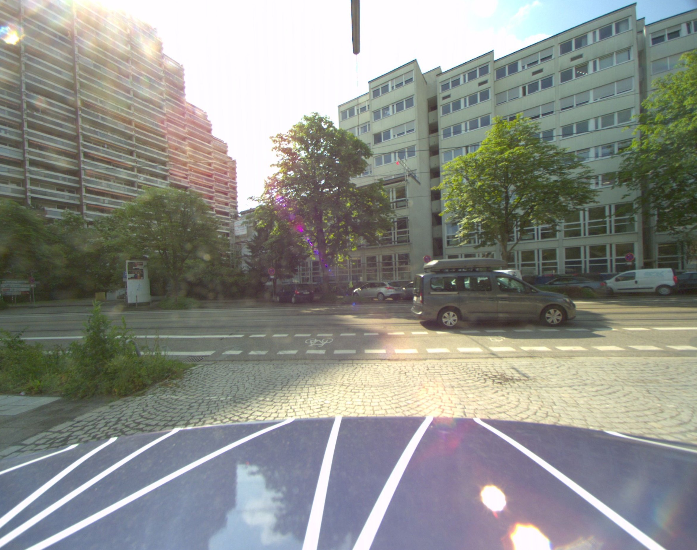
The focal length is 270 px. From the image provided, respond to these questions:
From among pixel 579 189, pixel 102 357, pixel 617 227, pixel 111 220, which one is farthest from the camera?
pixel 111 220

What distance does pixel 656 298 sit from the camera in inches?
551

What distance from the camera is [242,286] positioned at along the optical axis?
86.0 ft

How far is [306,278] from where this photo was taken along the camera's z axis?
33534 mm

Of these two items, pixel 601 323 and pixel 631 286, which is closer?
pixel 601 323

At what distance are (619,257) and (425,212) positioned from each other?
17.8 metres

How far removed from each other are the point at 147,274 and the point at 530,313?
1056 inches

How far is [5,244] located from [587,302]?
42.6 metres

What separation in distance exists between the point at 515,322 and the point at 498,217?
39.8 feet

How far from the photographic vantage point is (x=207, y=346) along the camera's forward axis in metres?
7.75

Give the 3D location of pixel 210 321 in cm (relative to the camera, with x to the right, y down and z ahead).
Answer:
(-655, 219, 1248)

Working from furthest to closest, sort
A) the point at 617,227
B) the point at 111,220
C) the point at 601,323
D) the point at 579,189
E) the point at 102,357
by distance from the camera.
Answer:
the point at 111,220 > the point at 617,227 > the point at 579,189 > the point at 601,323 > the point at 102,357

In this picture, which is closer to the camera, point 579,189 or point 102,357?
point 102,357

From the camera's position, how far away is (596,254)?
87.3 ft

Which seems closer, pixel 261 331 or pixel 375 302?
pixel 261 331

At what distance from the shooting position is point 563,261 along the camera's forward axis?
2780 cm

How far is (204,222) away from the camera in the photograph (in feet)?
75.8

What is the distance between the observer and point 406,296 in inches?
301

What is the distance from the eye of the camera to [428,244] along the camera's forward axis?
101 ft

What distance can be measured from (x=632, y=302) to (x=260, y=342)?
15894 mm

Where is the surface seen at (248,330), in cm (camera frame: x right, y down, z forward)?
(-373, 206, 983)

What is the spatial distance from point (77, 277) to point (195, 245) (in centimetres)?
2828

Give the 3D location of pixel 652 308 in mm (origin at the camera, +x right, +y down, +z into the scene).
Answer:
(11518, 1305, 10615)
